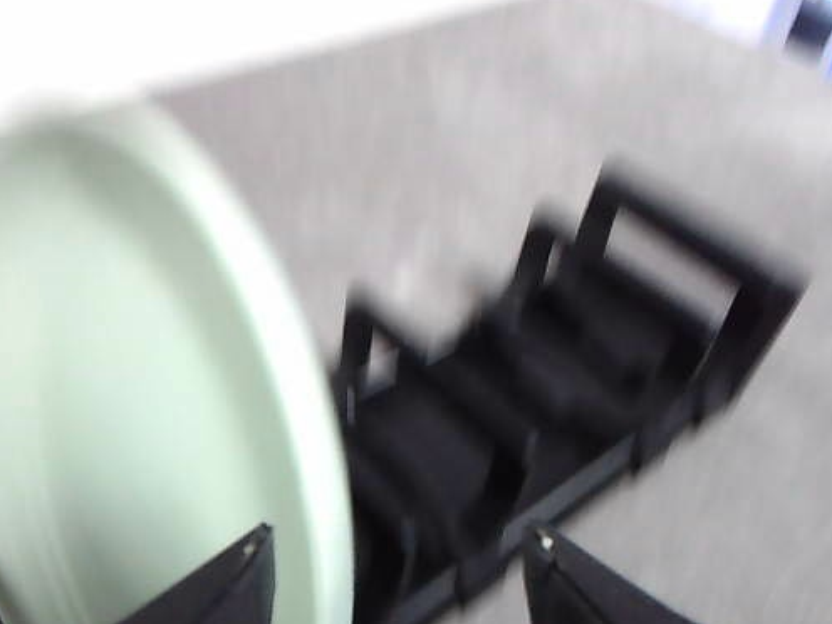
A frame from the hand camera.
Input: For alignment with the green plate seen at (119,374), is a left correction of the hand required? Write 1 for yes and 0 for no.
Output: 1
Input: What forward distance along the approach axis separates the fingertips from the green plate seen at (119,374)? Answer in a sentence.
Output: In the gripper's forward direction, the gap from the tips to the green plate seen at (119,374) measures 9.6 cm.
Input: How far ahead along the tool axis is the rack seen at (556,374) from the TCP? Answer in a sentence.
Output: The approach-axis offset between the TCP and the rack seen at (556,374) is 24.2 cm.
Input: Determine whether the gripper is lined up with the rack seen at (556,374) to a tolerance of 5 cm. Write 1 for yes and 0 for no.
Output: 0
